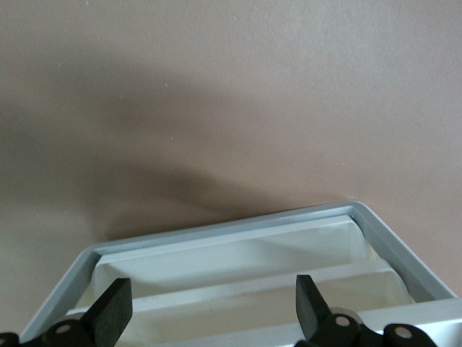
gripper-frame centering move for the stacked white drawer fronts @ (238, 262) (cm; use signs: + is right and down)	[1.5, 2.8]
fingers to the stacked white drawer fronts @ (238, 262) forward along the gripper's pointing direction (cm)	9.9
